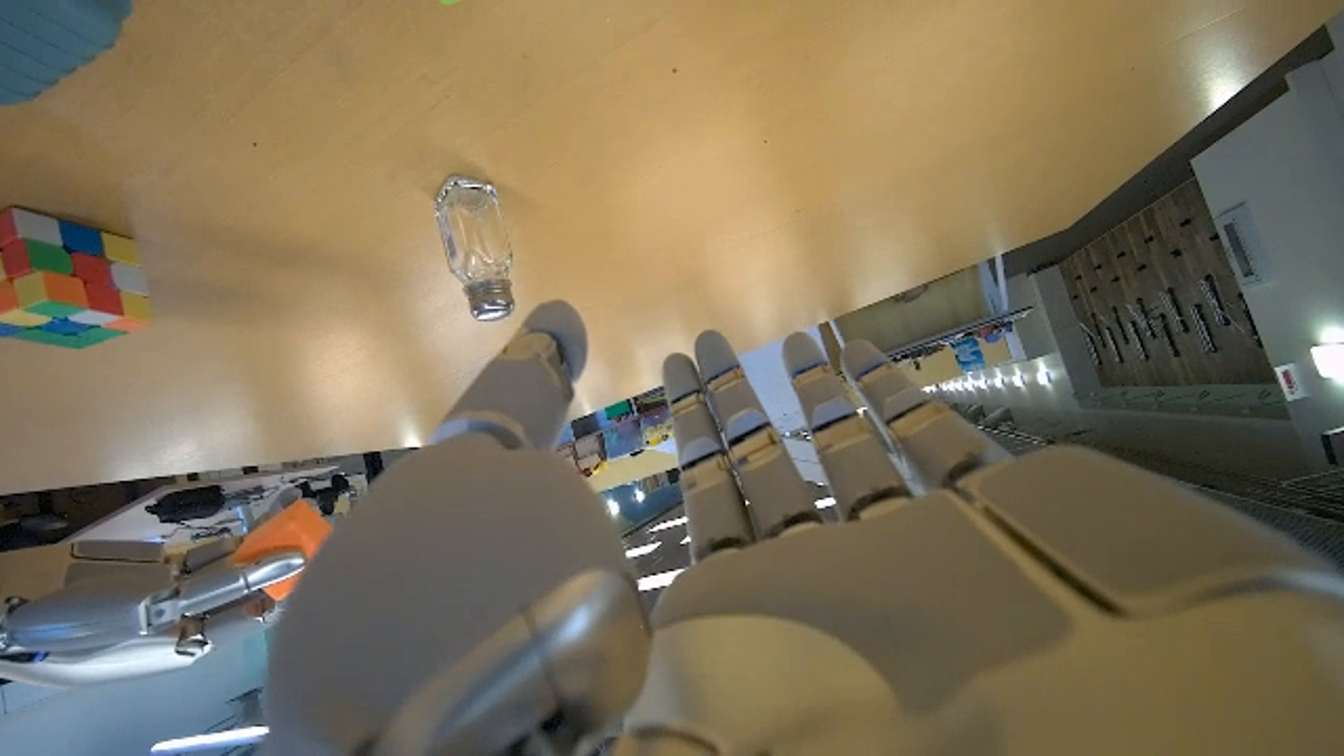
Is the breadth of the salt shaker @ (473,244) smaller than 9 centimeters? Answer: Yes.
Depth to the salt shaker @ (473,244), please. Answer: 35.6 centimeters.
